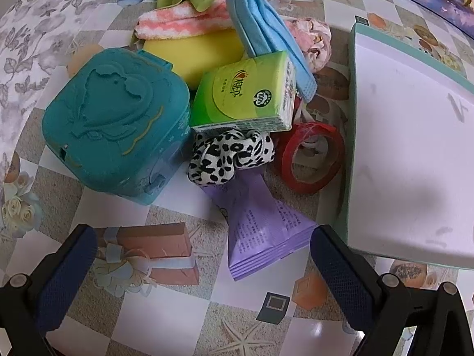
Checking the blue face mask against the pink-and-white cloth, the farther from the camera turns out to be the pink-and-white cloth.
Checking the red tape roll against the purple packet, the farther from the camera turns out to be the red tape roll.
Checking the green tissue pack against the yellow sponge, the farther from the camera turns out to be the yellow sponge.
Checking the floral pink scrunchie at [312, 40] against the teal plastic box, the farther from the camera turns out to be the floral pink scrunchie.
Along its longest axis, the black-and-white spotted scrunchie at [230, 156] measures 5.2 centimeters.
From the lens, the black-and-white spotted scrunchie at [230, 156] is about 13.1 centimeters away.
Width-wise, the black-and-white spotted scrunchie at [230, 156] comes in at 2.7 centimeters.
